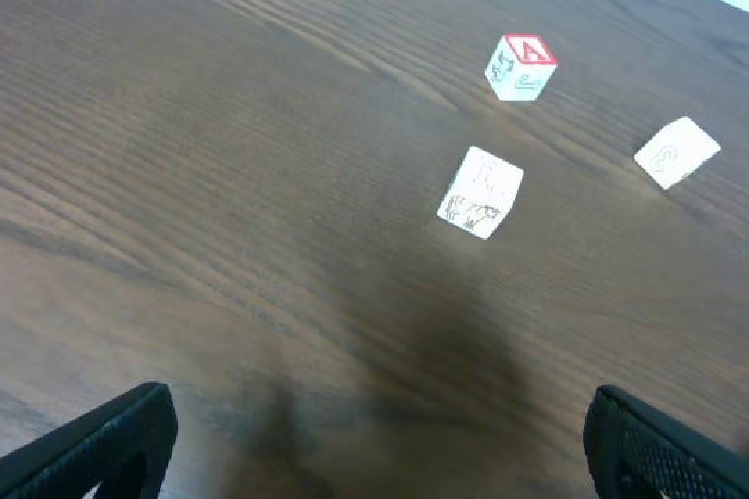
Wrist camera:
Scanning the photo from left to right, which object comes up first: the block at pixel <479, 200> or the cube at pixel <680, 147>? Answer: the block
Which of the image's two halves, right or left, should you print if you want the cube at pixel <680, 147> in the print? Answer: right
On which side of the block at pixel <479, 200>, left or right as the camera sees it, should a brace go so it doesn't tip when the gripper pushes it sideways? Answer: right
